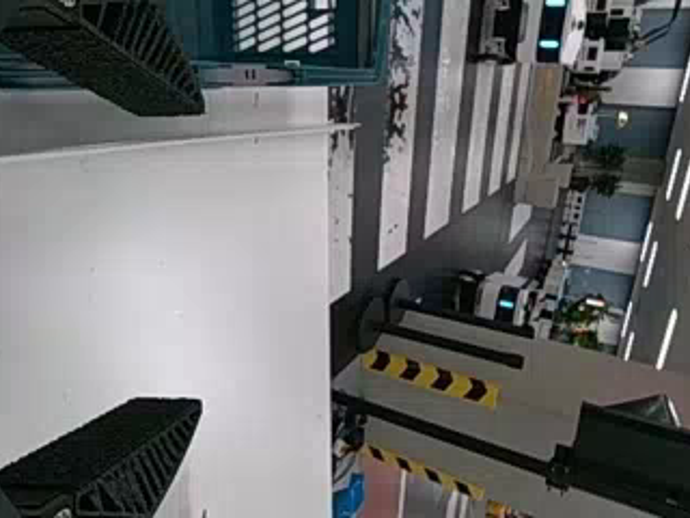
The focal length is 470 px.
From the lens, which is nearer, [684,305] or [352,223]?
[352,223]

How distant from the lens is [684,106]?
36.405 feet

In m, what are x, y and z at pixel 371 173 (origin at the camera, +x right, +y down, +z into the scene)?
(0.143, -0.441, 2.414)

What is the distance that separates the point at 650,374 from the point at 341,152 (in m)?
2.173

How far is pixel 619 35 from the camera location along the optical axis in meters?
7.654

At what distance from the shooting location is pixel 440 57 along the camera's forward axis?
9.662 ft

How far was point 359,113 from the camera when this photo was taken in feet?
7.194

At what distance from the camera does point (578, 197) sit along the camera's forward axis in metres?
13.798

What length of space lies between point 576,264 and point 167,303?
15.568 m

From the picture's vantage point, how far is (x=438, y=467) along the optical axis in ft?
8.829

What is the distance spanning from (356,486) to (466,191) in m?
2.551

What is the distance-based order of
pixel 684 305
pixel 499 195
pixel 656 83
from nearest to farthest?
1. pixel 499 195
2. pixel 684 305
3. pixel 656 83

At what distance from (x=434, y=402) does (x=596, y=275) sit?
43.904 ft

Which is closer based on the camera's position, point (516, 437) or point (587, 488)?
point (587, 488)

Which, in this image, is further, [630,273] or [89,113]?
[630,273]

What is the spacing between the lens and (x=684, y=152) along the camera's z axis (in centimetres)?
979.3

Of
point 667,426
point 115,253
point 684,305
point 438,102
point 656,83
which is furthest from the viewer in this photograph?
point 656,83

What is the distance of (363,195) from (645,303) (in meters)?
10.906

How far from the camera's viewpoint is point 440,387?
8.329ft

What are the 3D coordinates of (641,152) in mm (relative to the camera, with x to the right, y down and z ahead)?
(8551, -3088, 12764)

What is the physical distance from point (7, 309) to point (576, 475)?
65.82 inches

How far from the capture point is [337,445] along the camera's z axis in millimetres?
2563

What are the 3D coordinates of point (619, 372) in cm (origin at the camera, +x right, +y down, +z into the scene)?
(160.9, 66.5, 260.7)
